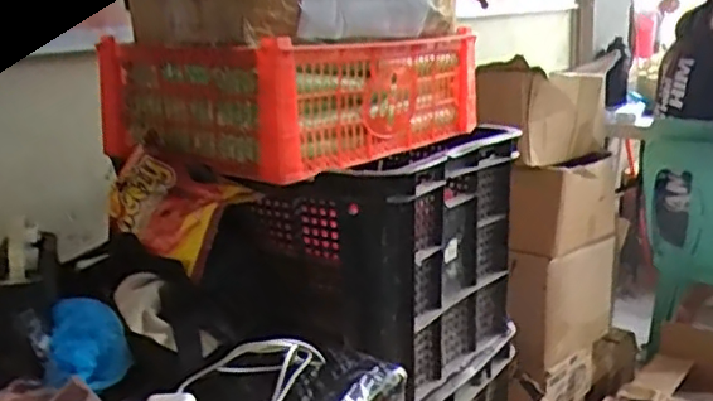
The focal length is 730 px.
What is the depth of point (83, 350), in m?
0.654
